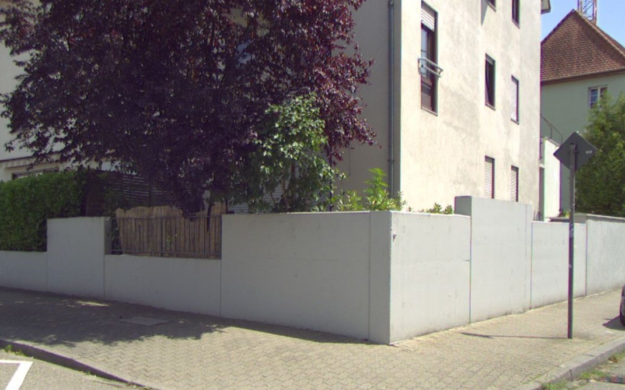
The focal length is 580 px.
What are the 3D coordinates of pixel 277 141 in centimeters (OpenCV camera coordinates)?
(-49, -69, 801)

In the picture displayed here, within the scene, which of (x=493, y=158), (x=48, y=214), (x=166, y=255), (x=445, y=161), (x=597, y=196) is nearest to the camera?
(x=166, y=255)

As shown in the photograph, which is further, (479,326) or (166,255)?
(166,255)

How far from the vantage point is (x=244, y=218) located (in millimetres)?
9141

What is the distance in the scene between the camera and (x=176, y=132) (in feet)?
26.0

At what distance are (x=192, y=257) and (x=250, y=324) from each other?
1.81 meters

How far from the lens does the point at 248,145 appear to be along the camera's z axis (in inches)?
322

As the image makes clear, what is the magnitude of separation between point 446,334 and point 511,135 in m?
11.6

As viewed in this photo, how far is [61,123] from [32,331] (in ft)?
10.9

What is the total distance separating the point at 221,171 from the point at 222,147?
35.6 inches

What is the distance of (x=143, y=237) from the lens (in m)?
10.5

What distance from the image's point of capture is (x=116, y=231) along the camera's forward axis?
35.7ft

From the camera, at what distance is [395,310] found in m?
7.83

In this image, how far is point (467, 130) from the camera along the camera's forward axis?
15198 millimetres

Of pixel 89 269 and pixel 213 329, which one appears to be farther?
pixel 89 269

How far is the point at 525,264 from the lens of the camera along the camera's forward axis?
11.9 m

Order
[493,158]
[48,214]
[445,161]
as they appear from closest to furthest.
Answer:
1. [48,214]
2. [445,161]
3. [493,158]

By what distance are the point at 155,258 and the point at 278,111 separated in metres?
3.82

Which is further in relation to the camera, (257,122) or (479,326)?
(479,326)

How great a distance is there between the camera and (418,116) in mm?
12583

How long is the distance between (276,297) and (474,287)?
334cm

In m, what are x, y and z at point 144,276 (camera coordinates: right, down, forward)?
(-3.07, 1.43, 10.24)

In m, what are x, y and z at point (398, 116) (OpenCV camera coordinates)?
(1.62, -1.45, 11.91)
